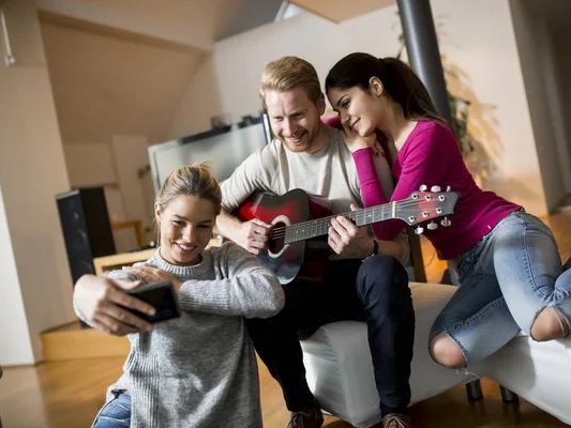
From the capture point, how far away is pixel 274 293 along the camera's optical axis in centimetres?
130

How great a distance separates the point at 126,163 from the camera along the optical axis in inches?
249

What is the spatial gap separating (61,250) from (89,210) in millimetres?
595

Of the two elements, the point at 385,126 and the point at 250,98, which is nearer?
the point at 385,126

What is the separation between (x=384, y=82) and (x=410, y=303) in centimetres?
58

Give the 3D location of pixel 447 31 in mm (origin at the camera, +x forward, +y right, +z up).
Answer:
(5584, 1496, 1689)

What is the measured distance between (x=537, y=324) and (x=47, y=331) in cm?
338

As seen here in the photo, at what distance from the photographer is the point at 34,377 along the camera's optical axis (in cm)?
343

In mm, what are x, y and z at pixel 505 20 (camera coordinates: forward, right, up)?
(5354, 1950, 1717)

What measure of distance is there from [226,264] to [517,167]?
15.4 feet

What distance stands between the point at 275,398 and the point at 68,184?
2775mm

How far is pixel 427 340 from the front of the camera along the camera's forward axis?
1601 mm

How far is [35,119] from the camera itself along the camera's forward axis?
4.08 meters

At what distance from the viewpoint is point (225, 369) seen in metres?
1.35

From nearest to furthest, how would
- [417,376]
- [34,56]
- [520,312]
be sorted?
1. [520,312]
2. [417,376]
3. [34,56]

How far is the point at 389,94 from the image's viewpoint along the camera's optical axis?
1601 millimetres

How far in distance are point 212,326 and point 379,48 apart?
5038mm

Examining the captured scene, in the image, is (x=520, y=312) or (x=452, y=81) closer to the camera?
(x=520, y=312)

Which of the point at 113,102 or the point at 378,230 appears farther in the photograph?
the point at 113,102

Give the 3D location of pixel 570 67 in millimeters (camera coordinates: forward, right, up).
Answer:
(9325, 4414, 2265)

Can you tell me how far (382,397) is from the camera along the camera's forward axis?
1421mm

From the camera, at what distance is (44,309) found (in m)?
3.95

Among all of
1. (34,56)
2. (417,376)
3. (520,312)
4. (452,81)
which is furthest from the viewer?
(452,81)
